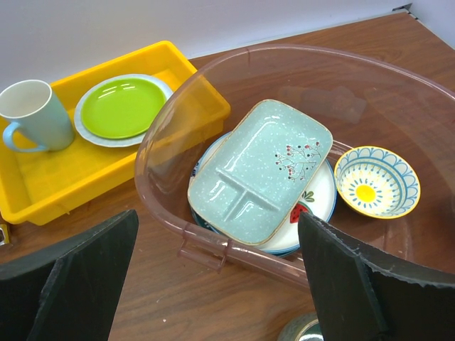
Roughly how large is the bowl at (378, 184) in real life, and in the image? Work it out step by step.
Actual size ~ 12.2 cm
Opposite edges: (335, 168), (419, 196)
Size in pixels = sqrt((419 - 335)**2 + (196 - 168)**2) = 89 px
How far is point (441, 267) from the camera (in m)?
0.398
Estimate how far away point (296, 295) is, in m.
0.378
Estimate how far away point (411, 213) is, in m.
0.441
